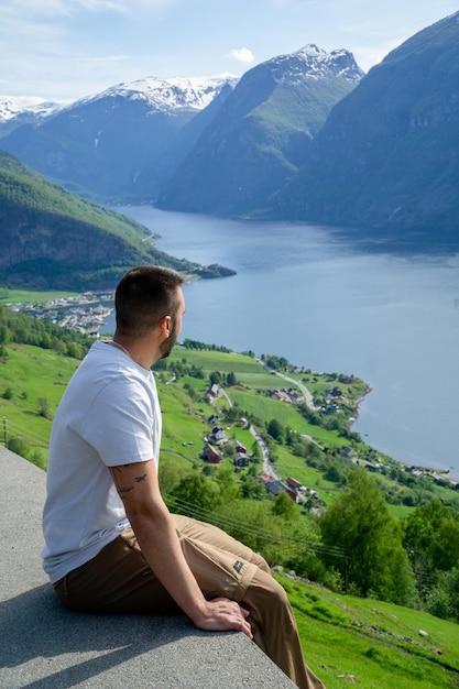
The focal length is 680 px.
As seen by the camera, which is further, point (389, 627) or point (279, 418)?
point (279, 418)

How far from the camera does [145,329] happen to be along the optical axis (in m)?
3.41

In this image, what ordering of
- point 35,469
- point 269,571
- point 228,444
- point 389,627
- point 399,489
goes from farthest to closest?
point 228,444, point 399,489, point 389,627, point 35,469, point 269,571

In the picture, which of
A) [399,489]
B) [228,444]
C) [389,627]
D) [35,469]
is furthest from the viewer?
[228,444]

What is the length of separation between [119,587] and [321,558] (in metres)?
16.7

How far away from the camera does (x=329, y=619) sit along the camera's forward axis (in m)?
11.4

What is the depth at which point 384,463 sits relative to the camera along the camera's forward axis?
55.7 m

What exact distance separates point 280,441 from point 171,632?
64296 millimetres

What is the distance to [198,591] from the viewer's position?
10.5 ft

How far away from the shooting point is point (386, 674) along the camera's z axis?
9117 mm

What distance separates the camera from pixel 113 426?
3078 millimetres

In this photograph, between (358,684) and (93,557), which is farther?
(358,684)

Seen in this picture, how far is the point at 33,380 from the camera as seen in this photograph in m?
65.6

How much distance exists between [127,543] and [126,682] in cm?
66

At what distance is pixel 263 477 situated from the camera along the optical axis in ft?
175

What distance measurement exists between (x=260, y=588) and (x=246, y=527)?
16.2 m

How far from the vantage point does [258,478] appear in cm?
5175

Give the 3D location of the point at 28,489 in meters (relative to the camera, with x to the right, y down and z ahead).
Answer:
(-1.63, 1.17, 5.48)

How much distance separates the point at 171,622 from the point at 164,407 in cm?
6565

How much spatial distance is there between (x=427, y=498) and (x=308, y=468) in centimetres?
1372

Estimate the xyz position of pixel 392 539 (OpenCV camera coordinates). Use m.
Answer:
(4.70, 5.64, 19.50)

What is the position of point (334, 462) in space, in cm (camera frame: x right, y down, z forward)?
(908, 1027, 5862)
